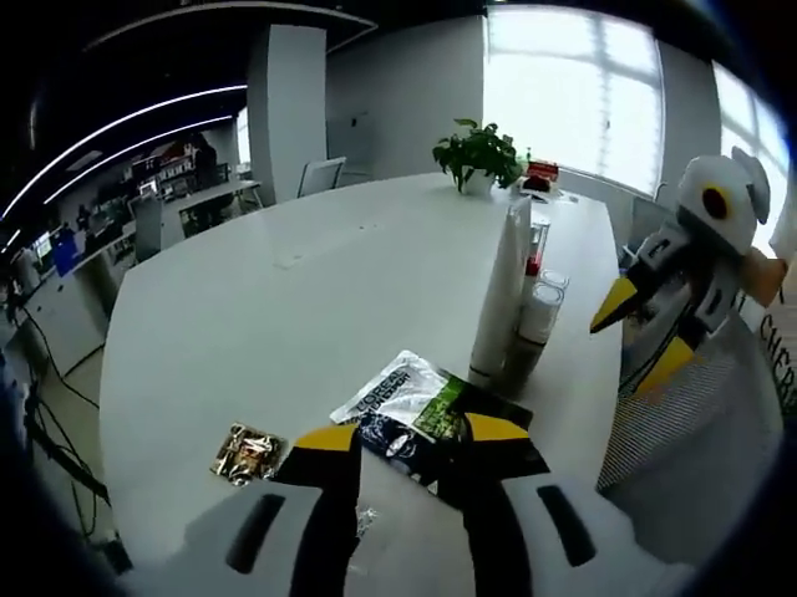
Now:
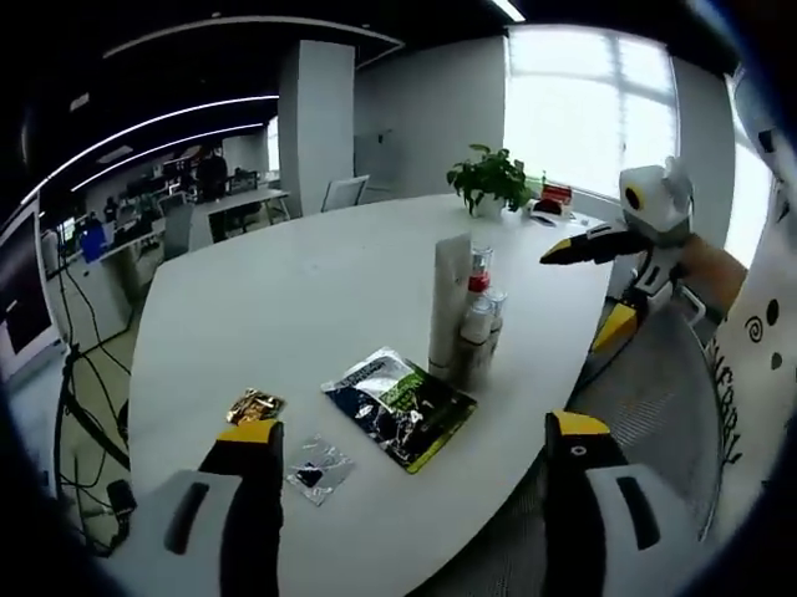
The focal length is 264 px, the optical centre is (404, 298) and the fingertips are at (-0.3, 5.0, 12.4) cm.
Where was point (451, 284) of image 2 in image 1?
[515, 268]
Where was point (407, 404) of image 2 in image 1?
[450, 428]
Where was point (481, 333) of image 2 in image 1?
[546, 331]
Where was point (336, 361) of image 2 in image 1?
[344, 377]
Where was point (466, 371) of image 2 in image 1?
[521, 377]
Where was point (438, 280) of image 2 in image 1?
[501, 264]
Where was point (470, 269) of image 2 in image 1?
[528, 247]
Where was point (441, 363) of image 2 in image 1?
[487, 370]
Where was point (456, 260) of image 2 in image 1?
[521, 237]
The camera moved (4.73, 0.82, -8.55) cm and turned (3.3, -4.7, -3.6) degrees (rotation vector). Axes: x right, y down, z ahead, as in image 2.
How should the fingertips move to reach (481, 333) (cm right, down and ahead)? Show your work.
In image 1: (546, 331)
Lens distortion: too large to triangulate
Estimated depth: about 26.2 cm
Right of the camera: about 7.9 cm
Down from the camera: about 3.7 cm
From the fingertips = (right, down, depth) - fingertips = (7.9, 3.7, 26.2) - (-0.3, 5.0, 12.4) = (8.2, -1.3, 13.8) cm
Between the fingers? no
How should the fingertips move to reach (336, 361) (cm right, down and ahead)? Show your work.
In image 1: (344, 377)
Lens distortion: small
With the camera's turn undone = (344, 377) rotated by (-3.3, 4.7, 3.6) degrees = (360, 389)
Parallax in y = 389 - 361 = 28 px
Pixels from centre = 389 - 298 = 91 px
Depth = (focal length * move down - pixels from centre * move ahead) / parallax = (264 * 0.82 - 91 * (-8.55)) / 28 = (216.48 - (-778.05)) / 28 = 994.53 / 28 = 35.5 cm
Right of the camera: about -9.6 cm
Down from the camera: about 8.9 cm
From the fingertips = (right, down, depth) - fingertips = (-9.6, 8.9, 35.5) - (-0.3, 5.0, 12.4) = (-9.3, 3.9, 23.1) cm
Between the fingers? no
